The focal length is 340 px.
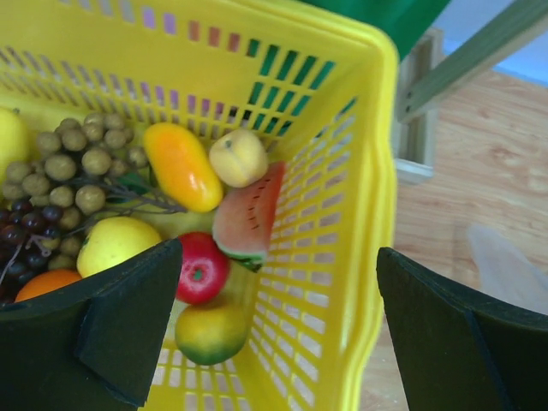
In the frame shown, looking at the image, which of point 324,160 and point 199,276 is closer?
point 324,160

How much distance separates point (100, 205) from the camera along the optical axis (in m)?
0.349

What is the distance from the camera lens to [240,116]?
361mm

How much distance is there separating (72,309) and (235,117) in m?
0.317

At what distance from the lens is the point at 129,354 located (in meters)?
0.100

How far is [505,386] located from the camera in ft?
0.213

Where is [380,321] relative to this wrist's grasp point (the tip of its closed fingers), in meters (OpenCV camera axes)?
(0.063, 0.051, 0.055)

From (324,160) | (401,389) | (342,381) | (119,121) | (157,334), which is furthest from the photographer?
(401,389)

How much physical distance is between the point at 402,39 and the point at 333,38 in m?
0.228

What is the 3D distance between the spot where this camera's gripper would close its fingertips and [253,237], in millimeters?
181

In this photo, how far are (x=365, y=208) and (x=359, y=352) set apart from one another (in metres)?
0.089

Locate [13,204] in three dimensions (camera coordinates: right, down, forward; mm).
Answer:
(-269, -4, 333)

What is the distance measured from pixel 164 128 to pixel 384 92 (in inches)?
9.95

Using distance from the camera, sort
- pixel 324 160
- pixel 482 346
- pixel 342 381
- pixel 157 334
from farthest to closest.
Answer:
pixel 324 160 → pixel 342 381 → pixel 157 334 → pixel 482 346

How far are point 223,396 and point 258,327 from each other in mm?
83

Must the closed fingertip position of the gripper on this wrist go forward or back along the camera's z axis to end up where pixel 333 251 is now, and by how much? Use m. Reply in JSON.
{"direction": "forward", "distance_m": 0.090}

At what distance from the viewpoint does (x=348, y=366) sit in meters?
0.196

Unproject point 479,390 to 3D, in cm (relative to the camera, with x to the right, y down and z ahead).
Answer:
(4.4, 4.0, 7.2)

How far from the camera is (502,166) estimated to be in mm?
546

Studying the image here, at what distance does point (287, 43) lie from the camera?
0.251 meters

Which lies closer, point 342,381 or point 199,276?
point 342,381

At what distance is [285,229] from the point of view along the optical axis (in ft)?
1.141

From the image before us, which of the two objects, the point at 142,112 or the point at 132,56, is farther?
the point at 142,112

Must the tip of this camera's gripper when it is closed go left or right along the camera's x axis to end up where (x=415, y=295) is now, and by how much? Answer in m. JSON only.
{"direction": "right", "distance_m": 0.044}

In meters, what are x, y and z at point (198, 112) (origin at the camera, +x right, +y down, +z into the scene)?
(-0.089, -0.105, 0.366)

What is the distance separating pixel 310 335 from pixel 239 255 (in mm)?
111

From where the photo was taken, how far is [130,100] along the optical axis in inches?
14.35
